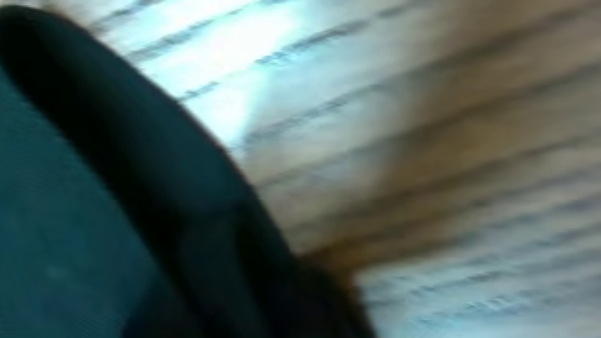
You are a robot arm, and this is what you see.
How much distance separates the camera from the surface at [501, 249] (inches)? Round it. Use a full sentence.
Relative to the camera, the surface at [501, 249] sits at a depth of 4 inches.
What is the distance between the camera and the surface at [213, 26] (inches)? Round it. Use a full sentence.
The scene depth at the surface at [213, 26] is 4 inches.
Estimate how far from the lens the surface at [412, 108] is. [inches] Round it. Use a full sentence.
Relative to the camera, the surface at [412, 108] sits at a depth of 4 inches.
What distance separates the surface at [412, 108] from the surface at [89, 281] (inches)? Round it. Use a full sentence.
From the surface at [412, 108] to the surface at [89, 281] it is 3 inches.
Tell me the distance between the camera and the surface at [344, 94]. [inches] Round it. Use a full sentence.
Along the camera's viewing axis, the surface at [344, 94] is 4 inches out.
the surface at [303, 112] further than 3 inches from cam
Yep
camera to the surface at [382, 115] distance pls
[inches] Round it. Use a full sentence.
The surface at [382, 115] lies at roughly 4 inches from the camera.
